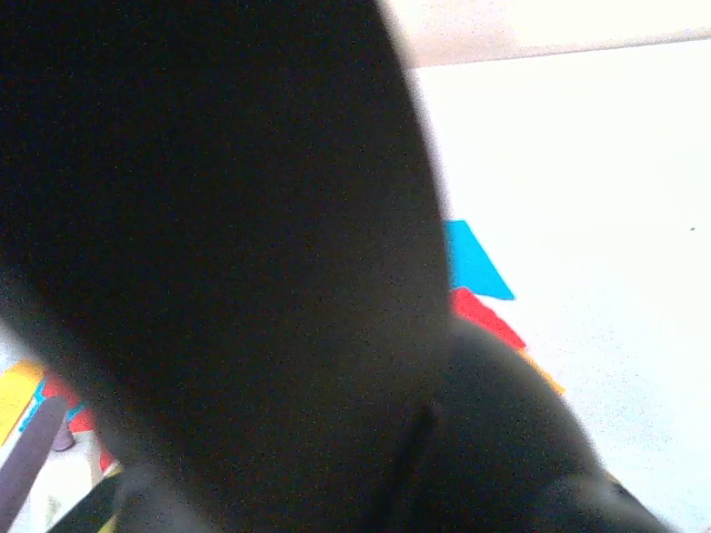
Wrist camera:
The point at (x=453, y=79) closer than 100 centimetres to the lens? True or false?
True.
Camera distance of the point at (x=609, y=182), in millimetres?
336 millimetres.
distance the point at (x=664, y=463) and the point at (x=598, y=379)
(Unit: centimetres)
5.1 centimetres.
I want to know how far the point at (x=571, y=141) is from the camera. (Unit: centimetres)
36.9 centimetres.
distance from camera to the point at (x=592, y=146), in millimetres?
361 millimetres.
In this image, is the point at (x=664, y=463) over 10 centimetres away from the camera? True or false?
True.
